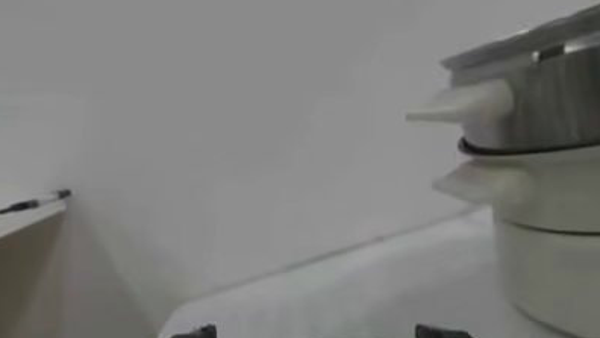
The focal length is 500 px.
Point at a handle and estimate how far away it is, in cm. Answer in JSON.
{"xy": [479, 102], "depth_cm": 32.2}
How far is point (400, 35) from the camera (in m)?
0.670
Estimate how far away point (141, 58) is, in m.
0.699
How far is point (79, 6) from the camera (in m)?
0.688
